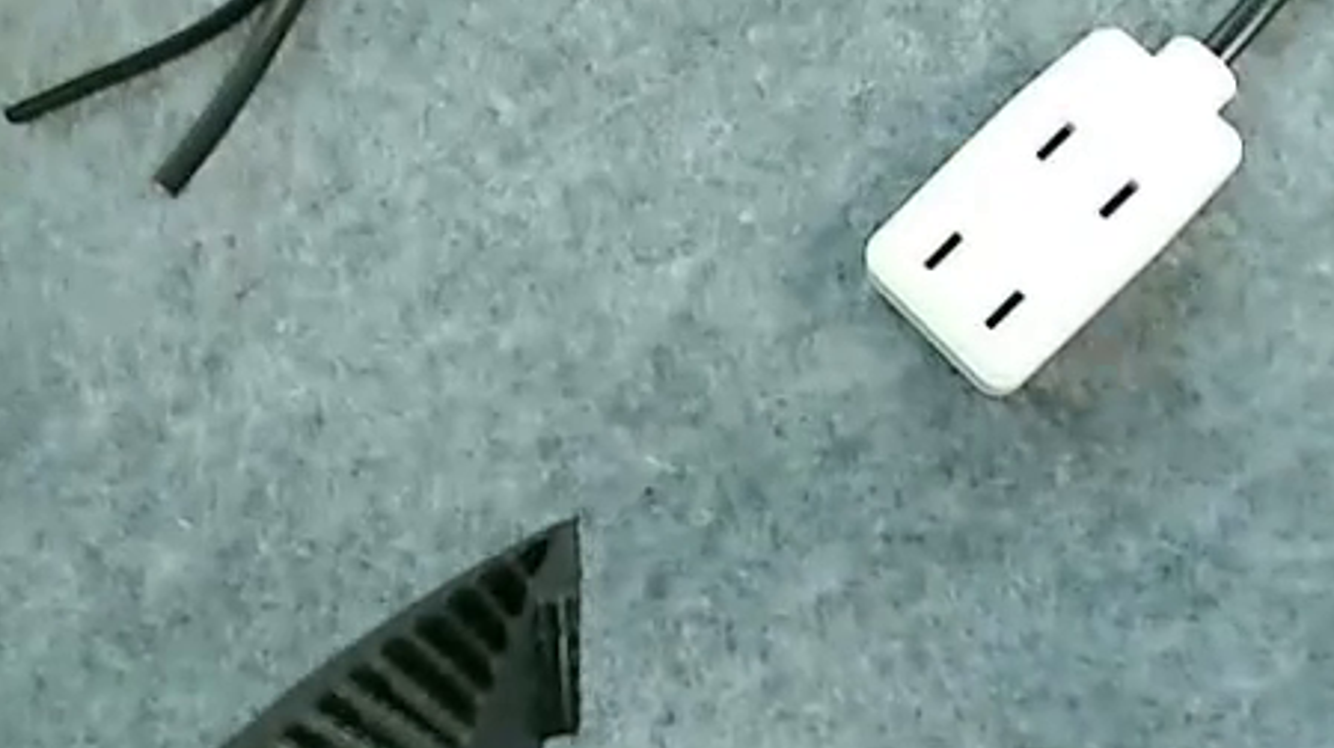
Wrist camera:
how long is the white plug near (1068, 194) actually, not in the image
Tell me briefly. Best guess, 0.056m.
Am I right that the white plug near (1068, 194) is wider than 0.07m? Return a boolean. false
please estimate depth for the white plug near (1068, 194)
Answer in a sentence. The white plug near (1068, 194) sits about 0.186m away.
